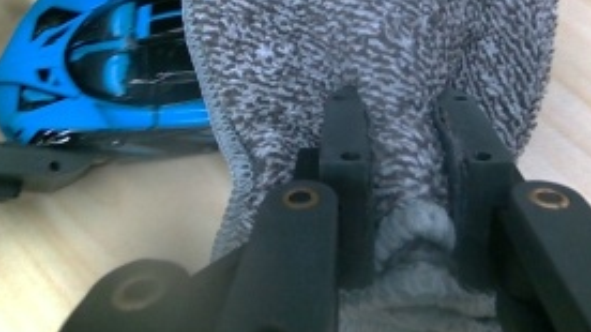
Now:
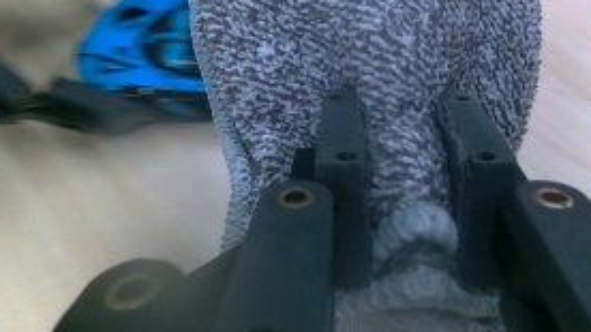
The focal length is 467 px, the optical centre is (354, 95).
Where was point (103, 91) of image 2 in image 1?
[21, 140]
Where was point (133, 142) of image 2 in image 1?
[84, 191]
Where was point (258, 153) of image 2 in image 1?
moved
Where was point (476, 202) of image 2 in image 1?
on the gripper
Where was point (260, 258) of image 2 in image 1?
on the gripper
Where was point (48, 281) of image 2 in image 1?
out of view
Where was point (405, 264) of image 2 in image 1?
moved
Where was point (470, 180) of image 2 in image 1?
on the gripper
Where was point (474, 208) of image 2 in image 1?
on the gripper
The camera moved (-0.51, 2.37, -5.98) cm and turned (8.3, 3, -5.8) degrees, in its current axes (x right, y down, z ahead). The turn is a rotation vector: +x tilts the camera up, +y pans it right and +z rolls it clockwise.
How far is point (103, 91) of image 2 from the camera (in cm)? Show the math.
In image 1: (21, 140)
Lens distortion: small
With the camera's turn undone = (21, 140) rotated by (-8.3, -3, 5.8) degrees = (-31, 175)
Shift in x = -31 - 103 = -134 px
Pixels from centre = -31 - 354 = -385 px
Depth = (focal length * move right - pixels from centre * move ahead) / shift = (467 * (-0.51) - (-385) * (-5.98)) / (-134) = (-238.17 - 2302.3) / (-134) = -2540.47 / (-134) = 19.0 cm
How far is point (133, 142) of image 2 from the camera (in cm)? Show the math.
In image 1: (84, 191)
Lens distortion: small
With the camera's turn undone = (84, 191) rotated by (-8.3, -3, 5.8) degrees = (26, 237)
Shift in x = 26 - 133 = -107 px
Pixels from centre = 26 - 354 = -328 px
Depth = (focal length * move right - pixels from centre * move ahead) / shift = (467 * (-0.51) - (-328) * (-5.98)) / (-107) = (-238.17 - 1961.44) / (-107) = -2199.61 / (-107) = 20.6 cm
